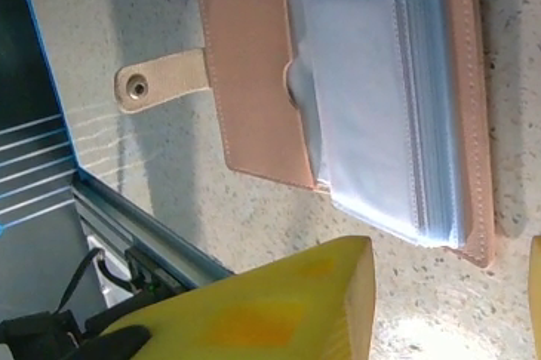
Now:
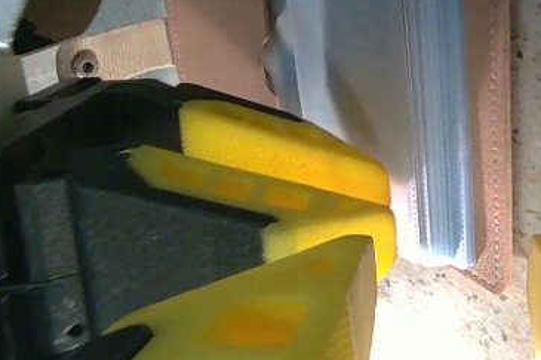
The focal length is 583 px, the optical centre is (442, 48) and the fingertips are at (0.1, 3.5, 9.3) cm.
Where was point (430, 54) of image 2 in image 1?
[423, 68]
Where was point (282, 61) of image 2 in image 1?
[303, 80]
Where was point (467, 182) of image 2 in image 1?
[456, 174]
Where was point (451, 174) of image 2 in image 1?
[442, 167]
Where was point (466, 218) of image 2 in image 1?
[456, 204]
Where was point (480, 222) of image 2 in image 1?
[468, 207]
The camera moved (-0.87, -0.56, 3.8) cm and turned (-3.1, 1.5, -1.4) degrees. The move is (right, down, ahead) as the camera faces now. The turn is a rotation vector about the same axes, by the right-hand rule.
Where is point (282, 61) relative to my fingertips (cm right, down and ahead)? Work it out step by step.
Same point in image 1: (303, 80)
Lens distortion: small
With the camera's turn undone = (303, 80) rotated by (3.1, -1.5, 1.4) degrees = (287, 45)
Shift in y = 45 - 61 = -16 px
Pixels from centre = 45 - 48 = -3 px
Depth = (focal length × move down - pixels from centre × move ahead) / shift = (583 × (-0.56) - (-3) × 3.8) / (-16) = (-326.48 - (-11.4)) / (-16) = -315.08 / (-16) = 19.7 cm
Right of the camera = (x - centre x) × depth / focal length = (282 - 442) × 19.7 / 583 = -5.4 cm
Down from the camera = (y - centre y) × depth / focal length = (61 - 48) × 19.7 / 583 = 0.4 cm
From the fingertips = (right, down, depth) - fingertips = (-5.4, 0.4, 19.7) - (0.1, 3.5, 9.3) = (-5.5, -3.1, 10.4) cm
Is that point where the fingertips would close? no
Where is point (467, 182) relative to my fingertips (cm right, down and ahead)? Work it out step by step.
Same point in image 1: (456, 174)
Lens distortion: small
With the camera's turn undone = (456, 174) rotated by (3.1, -1.5, 1.4) degrees = (438, 141)
Shift in y = 141 - 182 = -41 px
Pixels from centre = 141 - 48 = 93 px
Depth = (focal length × move down - pixels from centre × move ahead) / shift = (583 × (-0.56) - 93 × 3.8) / (-41) = (-326.48 - 353.4) / (-41) = -679.88 / (-41) = 16.6 cm
Right of the camera = (x - centre x) × depth / focal length = (467 - 442) × 16.6 / 583 = 0.7 cm
Down from the camera = (y - centre y) × depth / focal length = (182 - 48) × 16.6 / 583 = 3.8 cm
From the fingertips = (right, down, depth) - fingertips = (0.7, 3.8, 16.6) - (0.1, 3.5, 9.3) = (0.6, 0.3, 7.3) cm
Is that point where the fingertips would close? no
